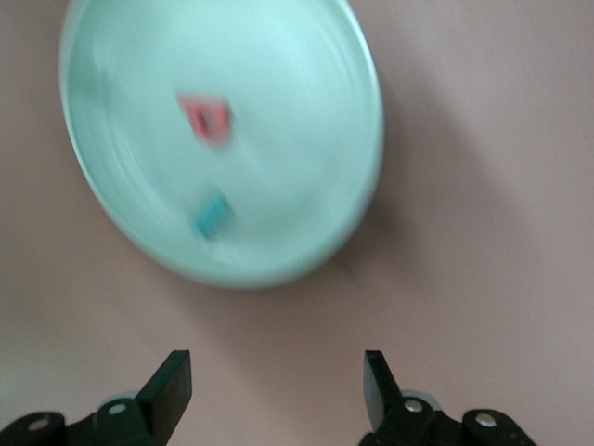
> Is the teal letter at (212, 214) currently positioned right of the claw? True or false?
False
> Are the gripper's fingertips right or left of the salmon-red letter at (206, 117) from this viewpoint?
right
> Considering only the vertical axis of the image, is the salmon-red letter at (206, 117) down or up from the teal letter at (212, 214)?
up
